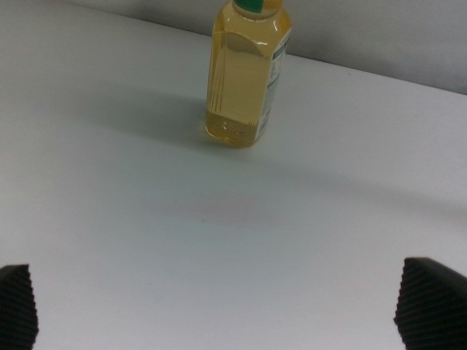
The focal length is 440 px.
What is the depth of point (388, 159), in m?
0.461
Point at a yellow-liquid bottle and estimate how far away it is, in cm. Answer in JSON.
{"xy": [254, 23], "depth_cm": 35.1}
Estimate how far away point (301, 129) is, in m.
0.482
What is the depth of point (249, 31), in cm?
35.5
